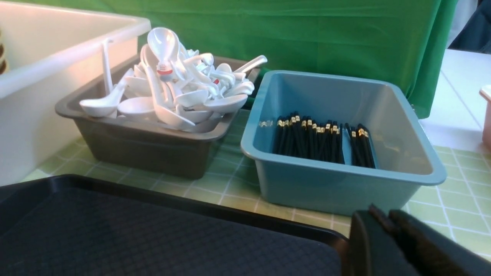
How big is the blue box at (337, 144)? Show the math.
Physical size ≈ 23.1 cm
Opposite edges: (244, 132), (438, 157)
Apparent size = √((438 − 244)² + (157 − 132)²) = 196 px
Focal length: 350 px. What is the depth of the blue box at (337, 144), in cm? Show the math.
Distance = focal length × physical size ÷ apparent size = 350 × 23.1 ÷ 196 = 41.3 cm
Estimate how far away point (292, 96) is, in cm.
63.7
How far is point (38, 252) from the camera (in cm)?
36.9
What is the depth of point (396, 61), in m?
0.606
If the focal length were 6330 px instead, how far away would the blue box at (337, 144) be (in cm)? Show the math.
Distance = focal length × physical size ÷ apparent size = 6330 × 23.1 ÷ 196 = 746.0 cm
